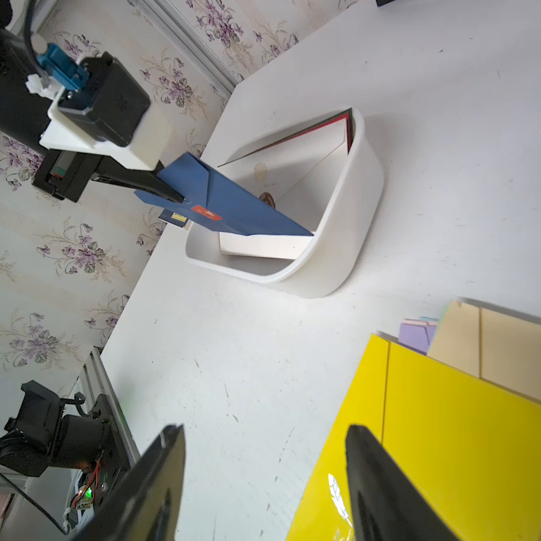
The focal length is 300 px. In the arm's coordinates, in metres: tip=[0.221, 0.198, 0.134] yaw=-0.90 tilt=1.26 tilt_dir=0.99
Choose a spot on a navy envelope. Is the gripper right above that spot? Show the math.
Navy envelope: at (235, 206)
Going straight down, the gripper lands at: (425, 479)
Gap right in the image: about -0.069 m
Gap up in the image: about 0.189 m
Image right, in the arm's axes = (cos(yaw), sin(yaw)) = (cos(-0.90), sin(-0.90)) = (0.622, -0.783)
Image up, in the arm's axes = (-sin(yaw), cos(yaw)) = (0.783, 0.622)
Move = gap right * image right + gap up * image up = -0.069 * (0.622, -0.783) + 0.189 * (0.783, 0.622) = (0.105, 0.172) m
Target = tip + move = (0.221, 0.198) + (0.105, 0.172) = (0.326, 0.370) m
Length of the move = sqrt(0.105^2 + 0.172^2) = 0.202 m
Lined up (within 0.02 m)? 0.202 >= 0.02, so no
